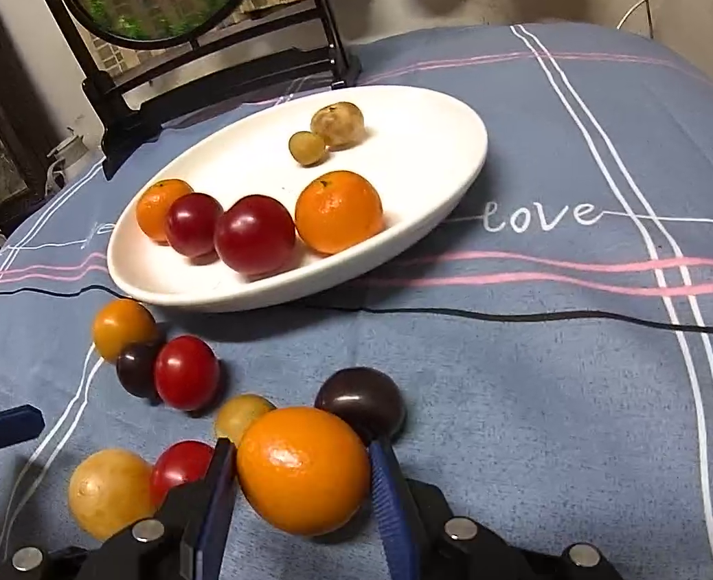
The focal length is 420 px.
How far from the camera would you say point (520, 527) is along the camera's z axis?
4.22 inches

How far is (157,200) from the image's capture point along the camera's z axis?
0.842ft

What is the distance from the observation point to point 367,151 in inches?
11.55

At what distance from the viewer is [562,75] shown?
323 millimetres

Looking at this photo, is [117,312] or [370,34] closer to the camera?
[117,312]

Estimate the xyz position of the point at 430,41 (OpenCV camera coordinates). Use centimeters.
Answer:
(10.6, -33.4, 49.1)

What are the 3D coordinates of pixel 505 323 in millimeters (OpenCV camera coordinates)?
(61, 12, 165)

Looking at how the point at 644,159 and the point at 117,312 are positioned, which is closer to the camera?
the point at 117,312

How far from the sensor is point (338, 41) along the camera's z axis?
42.6 centimetres

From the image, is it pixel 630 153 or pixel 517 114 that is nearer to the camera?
pixel 630 153

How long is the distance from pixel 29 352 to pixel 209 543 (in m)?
0.279

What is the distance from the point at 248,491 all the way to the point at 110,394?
139 mm

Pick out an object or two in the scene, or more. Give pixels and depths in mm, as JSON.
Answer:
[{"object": "blue-grey tablecloth", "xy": [553, 410], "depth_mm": 132}, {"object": "white oval plate", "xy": [450, 197], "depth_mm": 180}, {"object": "dark plum", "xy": [360, 403], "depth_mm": 135}]

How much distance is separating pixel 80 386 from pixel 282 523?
17.9 centimetres

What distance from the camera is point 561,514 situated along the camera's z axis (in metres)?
0.106

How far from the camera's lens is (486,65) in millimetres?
377

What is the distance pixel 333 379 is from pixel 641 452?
113 mm

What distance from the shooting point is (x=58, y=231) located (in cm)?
40.2
